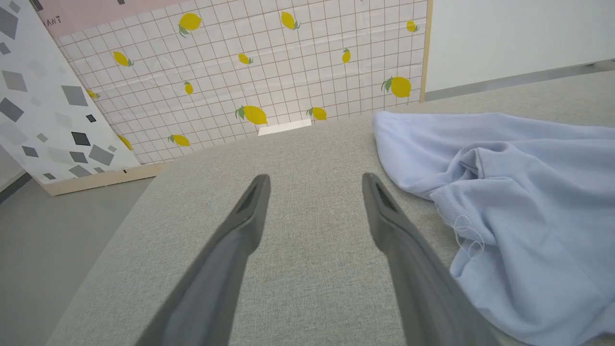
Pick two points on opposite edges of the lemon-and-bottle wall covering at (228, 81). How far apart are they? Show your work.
Actual size ≈ 126.5 cm
Edges: (81, 81), (421, 81)
Size in the image = 421 - 81 = 340 px
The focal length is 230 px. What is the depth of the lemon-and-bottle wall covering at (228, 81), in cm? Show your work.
Depth = focal length × actual size / size in the image = 230 × 126.5 / 340 = 85.6 cm
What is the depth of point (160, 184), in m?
0.399
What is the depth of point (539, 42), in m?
1.022
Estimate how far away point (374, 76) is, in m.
0.888
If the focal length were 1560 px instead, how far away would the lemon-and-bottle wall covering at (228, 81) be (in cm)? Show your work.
Depth = focal length × actual size / size in the image = 1560 × 126.5 / 340 = 580.4 cm
